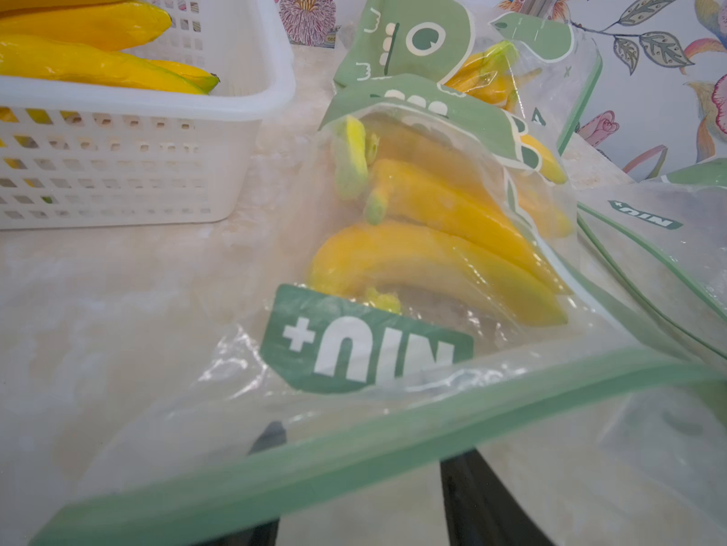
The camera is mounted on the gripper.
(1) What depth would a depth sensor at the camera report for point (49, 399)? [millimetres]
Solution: about 145mm
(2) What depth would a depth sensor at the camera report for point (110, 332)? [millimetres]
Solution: about 167mm
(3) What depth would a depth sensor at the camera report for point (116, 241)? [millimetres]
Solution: about 198mm
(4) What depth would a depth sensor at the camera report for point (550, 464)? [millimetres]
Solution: about 189mm
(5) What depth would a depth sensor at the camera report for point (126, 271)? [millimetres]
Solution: about 188mm
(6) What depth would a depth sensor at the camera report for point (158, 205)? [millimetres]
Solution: about 186mm
